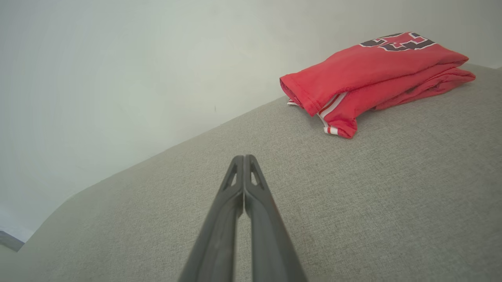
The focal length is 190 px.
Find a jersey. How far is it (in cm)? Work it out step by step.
Position in the image: (368, 78)
Edges: (307, 111), (447, 49)
Size in the image = sqrt((447 - 307)**2 + (111 - 49)**2) = 153 px
Physical size ~ 20.1 cm
Distance from the camera = focal length * physical size / size in the image = 190 * 20.1 / 153 = 25.0 cm
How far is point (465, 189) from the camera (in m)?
0.147
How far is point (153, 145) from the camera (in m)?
0.676
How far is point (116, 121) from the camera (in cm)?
61.9
